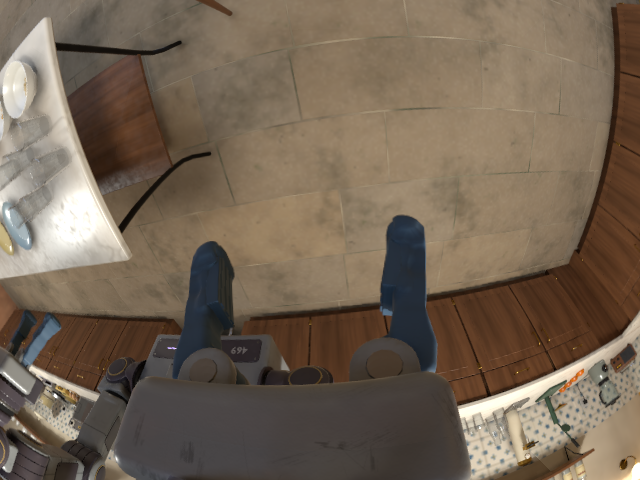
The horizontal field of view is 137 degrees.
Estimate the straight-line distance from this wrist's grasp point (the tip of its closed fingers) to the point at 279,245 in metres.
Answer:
1.468

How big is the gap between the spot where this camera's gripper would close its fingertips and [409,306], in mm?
60

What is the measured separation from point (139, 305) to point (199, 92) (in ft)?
6.174

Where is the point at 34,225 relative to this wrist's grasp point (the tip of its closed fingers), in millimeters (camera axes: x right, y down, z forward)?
(-914, -50, 388)

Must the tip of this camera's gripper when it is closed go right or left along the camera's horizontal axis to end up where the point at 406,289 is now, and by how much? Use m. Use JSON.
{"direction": "right", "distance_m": 0.034}

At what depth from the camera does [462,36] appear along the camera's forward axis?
0.877 m

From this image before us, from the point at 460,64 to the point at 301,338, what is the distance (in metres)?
1.808

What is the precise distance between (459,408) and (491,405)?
263mm

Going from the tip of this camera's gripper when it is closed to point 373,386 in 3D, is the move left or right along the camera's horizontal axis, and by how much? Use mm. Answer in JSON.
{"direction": "right", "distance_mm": 16}

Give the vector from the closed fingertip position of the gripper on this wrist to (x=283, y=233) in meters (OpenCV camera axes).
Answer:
(-0.202, -0.040, 1.401)

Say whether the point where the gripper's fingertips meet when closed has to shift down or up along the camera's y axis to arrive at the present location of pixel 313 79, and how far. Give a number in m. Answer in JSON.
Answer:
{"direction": "up", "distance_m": 0.717}

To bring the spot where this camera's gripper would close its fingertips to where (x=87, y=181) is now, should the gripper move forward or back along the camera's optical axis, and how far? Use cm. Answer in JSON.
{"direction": "forward", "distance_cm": 32.6}

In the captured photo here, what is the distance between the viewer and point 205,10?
2.702ft

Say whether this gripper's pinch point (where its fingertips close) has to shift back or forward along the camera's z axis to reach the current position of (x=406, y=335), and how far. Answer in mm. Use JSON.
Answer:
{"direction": "back", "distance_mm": 55}

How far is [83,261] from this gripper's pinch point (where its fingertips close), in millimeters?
849

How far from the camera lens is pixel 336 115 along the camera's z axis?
114.7 cm

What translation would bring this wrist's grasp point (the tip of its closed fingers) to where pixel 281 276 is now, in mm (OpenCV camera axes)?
(-242, 233, 1592)

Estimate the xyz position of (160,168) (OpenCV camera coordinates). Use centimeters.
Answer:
(-66.4, -29.8, 95.6)

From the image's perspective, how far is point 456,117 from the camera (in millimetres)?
1118

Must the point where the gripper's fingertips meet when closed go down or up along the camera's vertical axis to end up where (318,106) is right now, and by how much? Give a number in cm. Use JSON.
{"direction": "up", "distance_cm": 61.2}
